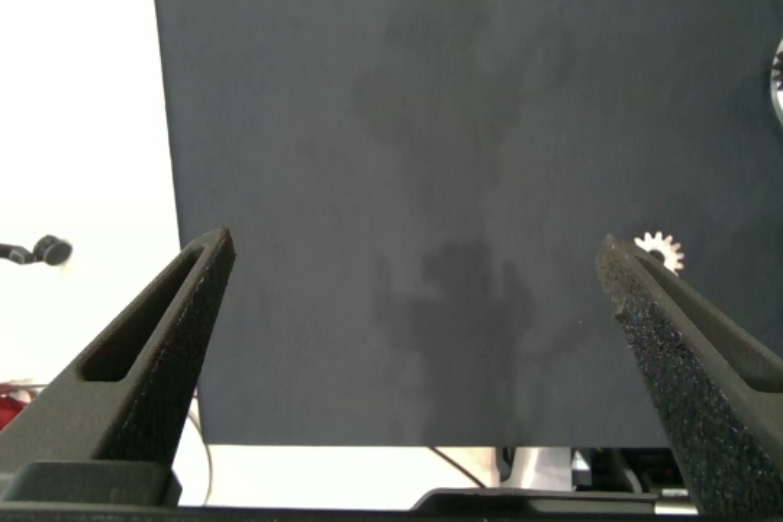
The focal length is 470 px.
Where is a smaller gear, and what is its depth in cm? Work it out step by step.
Position in the image: (674, 255)
Endpoints: (646, 234), (680, 261)
Size in the image = √((680 - 646)² + (261 - 234)²) = 43 px
Real size ≈ 3.2 cm
Depth = focal length · real size / size in the image = 470 · 3.2 / 43 = 35.0 cm
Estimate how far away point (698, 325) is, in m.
0.096
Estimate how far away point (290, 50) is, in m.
0.415
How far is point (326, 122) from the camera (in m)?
0.415
